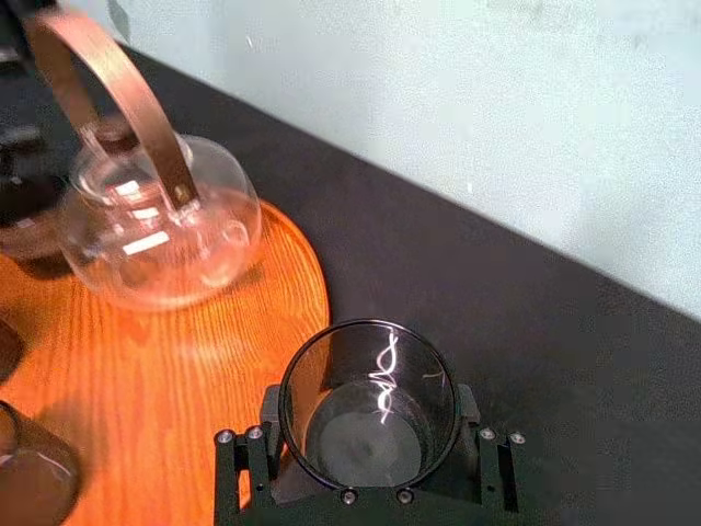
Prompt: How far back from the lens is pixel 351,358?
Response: Estimated at 0.195m.

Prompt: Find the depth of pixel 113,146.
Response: It's about 0.272m away.

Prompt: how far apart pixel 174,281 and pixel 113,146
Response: 0.094m

